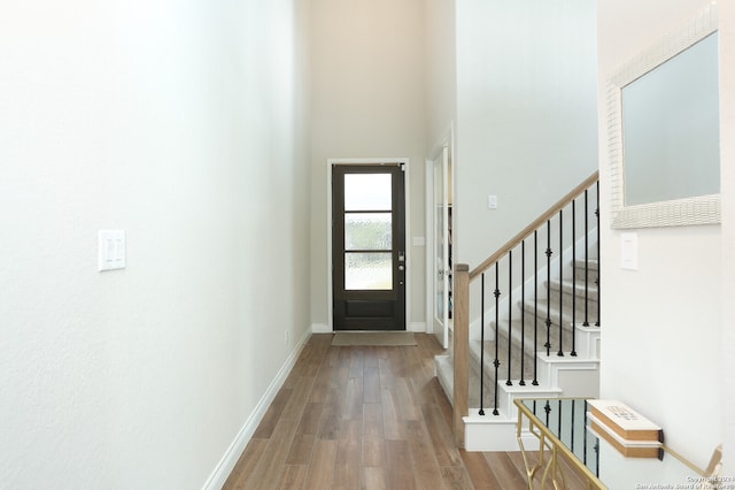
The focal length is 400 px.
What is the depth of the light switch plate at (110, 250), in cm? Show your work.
Edge pixels: (111, 230), (111, 270)
True span: about 11.4 cm
Span in pixels = 270 - 230 = 40 px
Distance from the camera = focal length * true span / span in pixels = 400 * 11.4 / 40 = 114.0 cm
